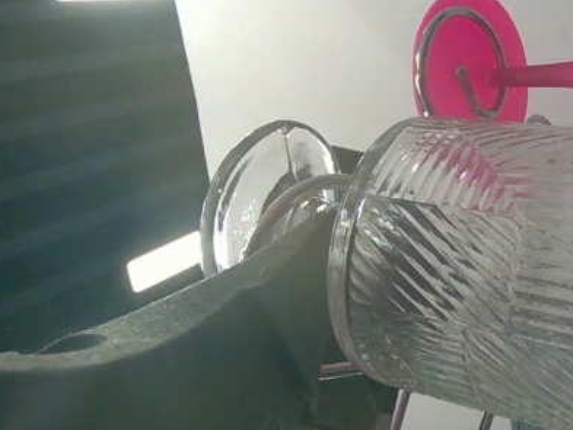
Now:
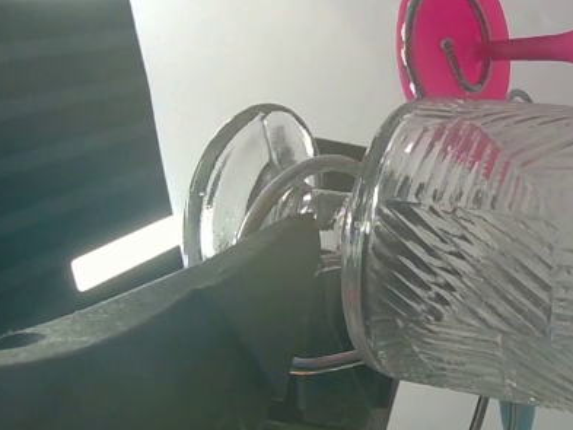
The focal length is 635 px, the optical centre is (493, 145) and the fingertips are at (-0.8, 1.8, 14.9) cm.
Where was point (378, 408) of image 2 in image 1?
[384, 413]
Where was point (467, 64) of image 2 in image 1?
[482, 91]
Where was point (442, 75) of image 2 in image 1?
[456, 100]
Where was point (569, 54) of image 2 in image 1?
out of view
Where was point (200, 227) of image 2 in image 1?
[213, 236]
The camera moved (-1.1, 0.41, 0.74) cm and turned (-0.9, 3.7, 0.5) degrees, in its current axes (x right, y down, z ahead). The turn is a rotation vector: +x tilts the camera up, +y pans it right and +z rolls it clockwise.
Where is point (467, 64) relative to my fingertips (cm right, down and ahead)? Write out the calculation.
Same point in image 1: (482, 91)
Lens distortion: small
With the camera's turn undone = (482, 91) rotated by (0.9, -3.7, -0.5) degrees = (440, 81)
Shift in x = 440 - 467 = -27 px
Pixels from centre = 440 - 493 = -53 px
Depth = (focal length * move right - pixels from centre * move ahead) / shift = (635 * (-1.1) - (-53) * 0.74) / (-27) = (-698.5 - (-39.22)) / (-27) = -659.28 / (-27) = 24.4 cm
Right of the camera = (x - centre x) * depth / focal length = (467 - 493) * 24.4 / 635 = -1.0 cm
Down from the camera = (y - centre y) * depth / focal length = (64 - 145) * 24.4 / 635 = -3.1 cm
Offset = (right, down, depth) - fingertips = (-1.0, -3.1, 24.4) - (-0.8, 1.8, 14.9) = (-0.2, -4.9, 9.5) cm
Would closing now pinch that exact spot? no
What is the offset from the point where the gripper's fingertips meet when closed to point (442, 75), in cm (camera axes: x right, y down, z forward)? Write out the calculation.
Same point in image 1: (456, 100)
Lens distortion: small
With the camera's turn undone = (456, 100) rotated by (0.9, -3.7, -0.5) degrees = (414, 90)
Shift in x = 414 - 442 = -28 px
Pixels from centre = 414 - 493 = -79 px
Depth = (focal length * move right - pixels from centre * move ahead) / shift = (635 * (-1.1) - (-79) * 0.74) / (-28) = (-698.5 - (-58.46)) / (-28) = -640.04 / (-28) = 22.9 cm
Right of the camera = (x - centre x) * depth / focal length = (442 - 493) * 22.9 / 635 = -1.8 cm
Down from the camera = (y - centre y) * depth / focal length = (75 - 145) * 22.9 / 635 = -2.5 cm
Offset = (right, down, depth) - fingertips = (-1.8, -2.5, 22.9) - (-0.8, 1.8, 14.9) = (-1.0, -4.3, 8.0) cm
Would closing now pinch that exact spot? no
